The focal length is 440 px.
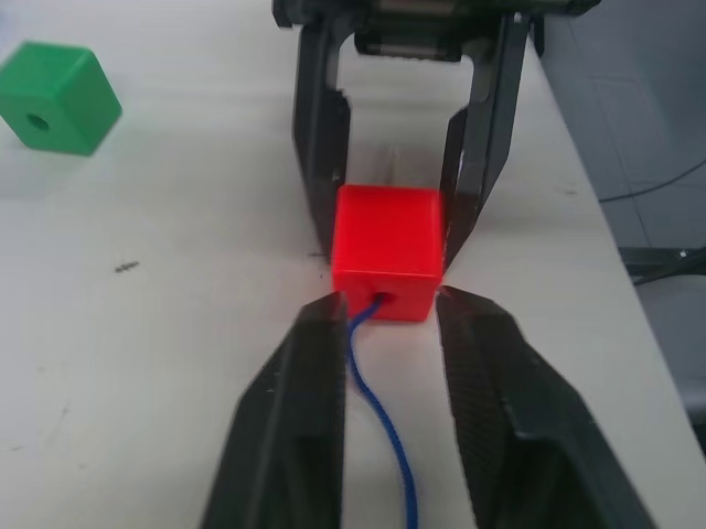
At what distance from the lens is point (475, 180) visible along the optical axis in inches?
4.95

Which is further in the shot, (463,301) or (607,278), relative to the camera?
(607,278)

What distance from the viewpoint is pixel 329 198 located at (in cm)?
13.1

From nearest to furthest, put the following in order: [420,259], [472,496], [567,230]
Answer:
[472,496] < [420,259] < [567,230]

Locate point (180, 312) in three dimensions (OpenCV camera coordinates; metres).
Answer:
(-0.054, 0.015, 0.135)

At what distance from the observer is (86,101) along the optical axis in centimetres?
16.4

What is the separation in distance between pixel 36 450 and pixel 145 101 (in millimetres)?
146

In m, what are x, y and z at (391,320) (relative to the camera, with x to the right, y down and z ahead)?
(0.012, 0.018, 0.136)

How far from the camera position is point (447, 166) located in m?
0.134

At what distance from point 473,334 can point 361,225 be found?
0.164ft

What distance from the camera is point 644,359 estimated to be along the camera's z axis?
0.131m

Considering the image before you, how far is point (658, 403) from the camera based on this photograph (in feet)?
0.405

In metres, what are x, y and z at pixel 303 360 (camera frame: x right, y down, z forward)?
(-0.008, 0.016, 0.071)

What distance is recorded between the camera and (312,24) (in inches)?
4.80

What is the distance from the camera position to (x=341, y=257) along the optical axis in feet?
0.366

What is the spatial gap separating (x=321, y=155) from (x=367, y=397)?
0.071 meters

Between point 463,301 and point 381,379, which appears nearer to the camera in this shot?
point 463,301

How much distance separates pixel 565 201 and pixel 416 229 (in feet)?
0.272

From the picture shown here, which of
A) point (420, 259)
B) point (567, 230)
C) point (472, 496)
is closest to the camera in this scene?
point (472, 496)

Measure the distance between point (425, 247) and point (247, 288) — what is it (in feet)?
0.197

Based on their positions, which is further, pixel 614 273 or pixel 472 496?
pixel 614 273

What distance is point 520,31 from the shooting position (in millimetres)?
118

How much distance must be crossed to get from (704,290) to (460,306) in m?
0.279
